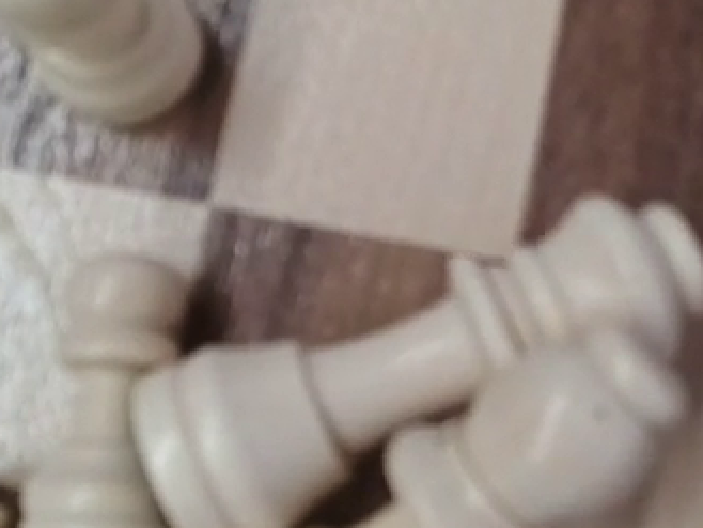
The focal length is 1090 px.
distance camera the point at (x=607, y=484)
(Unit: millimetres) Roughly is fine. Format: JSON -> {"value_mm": 76}
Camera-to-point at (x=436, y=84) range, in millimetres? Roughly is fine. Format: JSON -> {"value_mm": 104}
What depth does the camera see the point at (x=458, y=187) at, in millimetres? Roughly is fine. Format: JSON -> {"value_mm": 103}
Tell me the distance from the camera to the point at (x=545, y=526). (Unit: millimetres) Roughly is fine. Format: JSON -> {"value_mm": 78}
